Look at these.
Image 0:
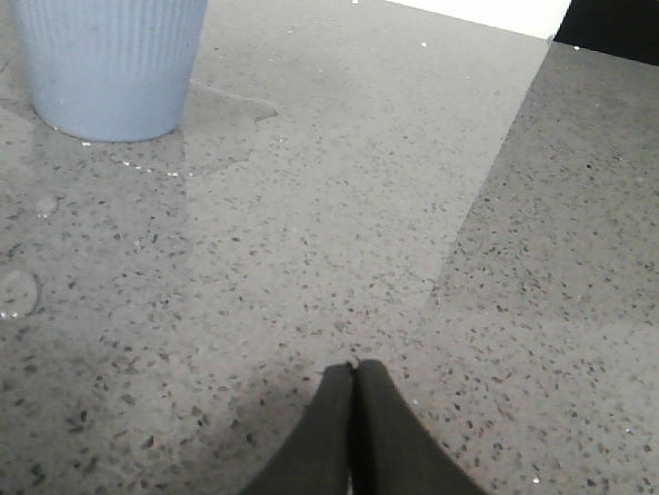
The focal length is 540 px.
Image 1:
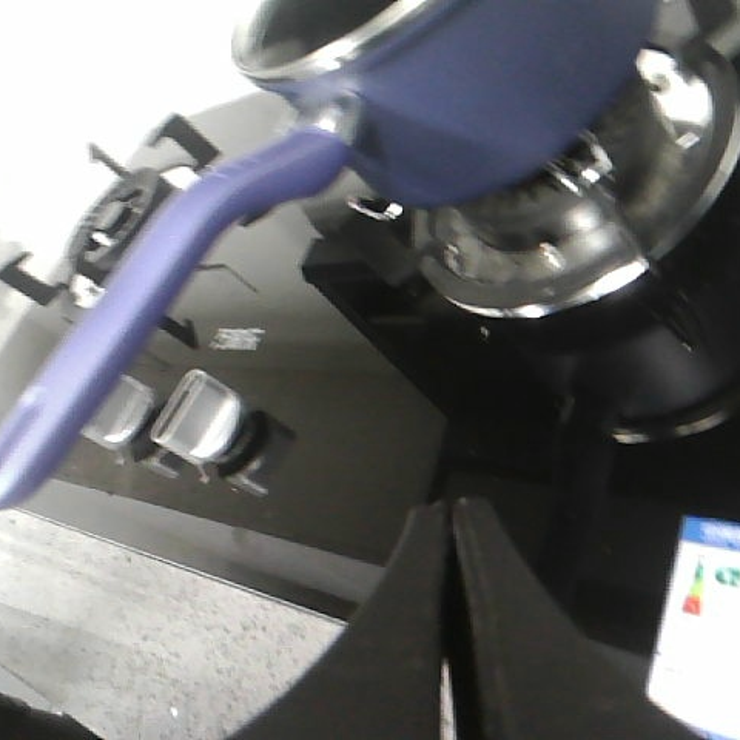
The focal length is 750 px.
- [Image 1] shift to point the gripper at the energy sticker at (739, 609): 8.7 cm right, then 8.6 cm down
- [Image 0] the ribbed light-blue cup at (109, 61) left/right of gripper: left
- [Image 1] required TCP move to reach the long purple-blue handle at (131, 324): 9.4 cm left, then 0.2 cm up, then 11.1 cm forward
